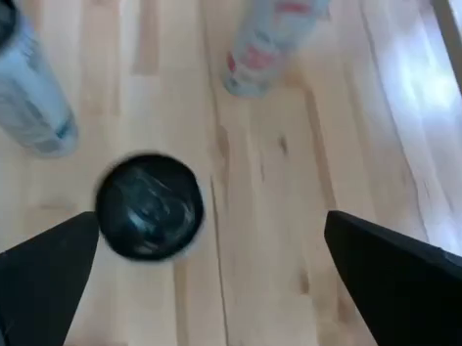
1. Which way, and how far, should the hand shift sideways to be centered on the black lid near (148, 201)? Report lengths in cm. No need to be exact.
3 cm to the left.
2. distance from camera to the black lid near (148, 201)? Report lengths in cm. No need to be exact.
16 cm.
